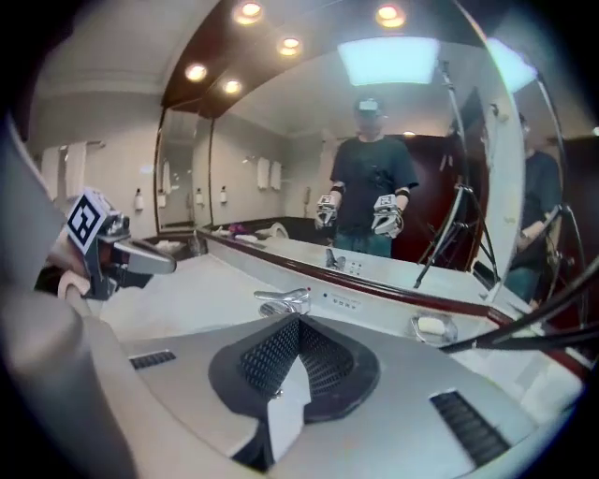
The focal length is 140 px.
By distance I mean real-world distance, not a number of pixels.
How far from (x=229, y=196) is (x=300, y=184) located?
0.978m

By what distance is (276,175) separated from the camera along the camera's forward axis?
1785 millimetres

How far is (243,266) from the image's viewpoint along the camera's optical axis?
0.586m

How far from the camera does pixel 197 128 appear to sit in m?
0.953

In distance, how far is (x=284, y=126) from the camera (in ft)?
5.453

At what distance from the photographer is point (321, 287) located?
0.379 m

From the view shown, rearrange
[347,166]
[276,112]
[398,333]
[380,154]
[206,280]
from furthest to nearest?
[276,112], [347,166], [380,154], [206,280], [398,333]

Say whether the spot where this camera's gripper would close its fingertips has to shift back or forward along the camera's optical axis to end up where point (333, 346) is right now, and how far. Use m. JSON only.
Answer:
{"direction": "back", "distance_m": 0.034}

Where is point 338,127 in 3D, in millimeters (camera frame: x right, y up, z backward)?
(490, 1502, -1522)

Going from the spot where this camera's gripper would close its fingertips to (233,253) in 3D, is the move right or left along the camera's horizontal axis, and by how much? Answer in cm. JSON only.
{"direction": "left", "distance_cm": 30.5}

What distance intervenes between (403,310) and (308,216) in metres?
1.809

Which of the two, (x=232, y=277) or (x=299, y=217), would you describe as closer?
(x=232, y=277)

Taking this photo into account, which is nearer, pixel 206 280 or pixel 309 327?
pixel 309 327

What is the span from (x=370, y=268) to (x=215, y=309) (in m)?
0.677

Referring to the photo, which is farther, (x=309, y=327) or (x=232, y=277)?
(x=232, y=277)

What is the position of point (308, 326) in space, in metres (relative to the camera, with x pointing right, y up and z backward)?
(0.005, -0.061, -0.093)

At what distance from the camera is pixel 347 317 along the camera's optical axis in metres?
0.350

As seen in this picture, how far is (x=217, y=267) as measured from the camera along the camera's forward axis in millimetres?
647

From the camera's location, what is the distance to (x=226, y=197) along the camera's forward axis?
1.365m

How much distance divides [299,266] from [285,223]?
1.746 meters

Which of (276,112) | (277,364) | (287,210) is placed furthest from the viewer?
(287,210)

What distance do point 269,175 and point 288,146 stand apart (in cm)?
62.8

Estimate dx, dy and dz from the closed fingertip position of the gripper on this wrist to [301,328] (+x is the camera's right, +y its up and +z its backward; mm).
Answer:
(8, -13, 8)

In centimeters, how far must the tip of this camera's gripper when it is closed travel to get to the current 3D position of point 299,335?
2.2

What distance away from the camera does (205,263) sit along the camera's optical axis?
68.3 centimetres

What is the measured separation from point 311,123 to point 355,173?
145.1cm

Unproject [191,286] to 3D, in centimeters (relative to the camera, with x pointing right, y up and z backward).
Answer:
(-43.5, -17.7, -46.6)
